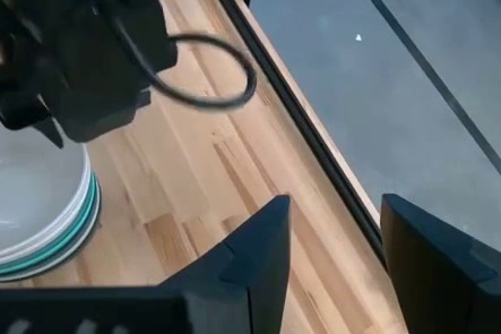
Input: Left or right of the gripper: the white bowl at (10, 179)? Answer in a sentence.
Output: The answer is left.
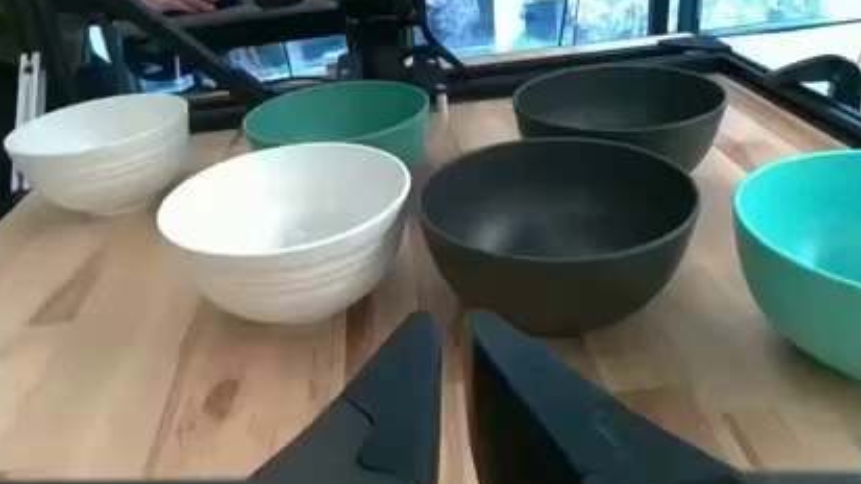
Input: Left or right of the gripper: the white bowl at (280, 222)? Answer in a sentence.
Output: The answer is left.
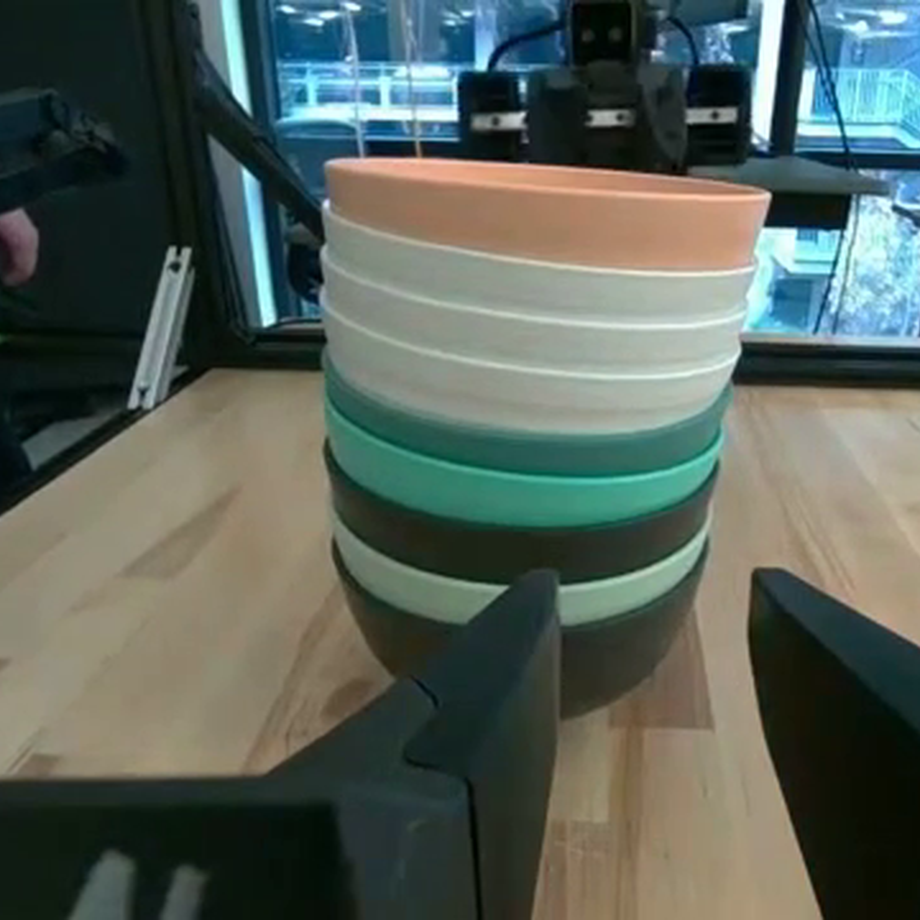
Input: Left or right of the gripper: the white bowl at (458, 277)? Answer in a sentence.
Output: The answer is left.
